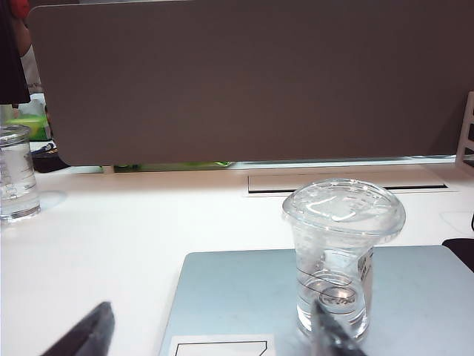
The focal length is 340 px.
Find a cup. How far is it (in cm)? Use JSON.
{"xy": [20, 199], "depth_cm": 56.9}
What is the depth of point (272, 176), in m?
0.714
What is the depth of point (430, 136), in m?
0.717
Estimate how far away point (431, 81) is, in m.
0.673
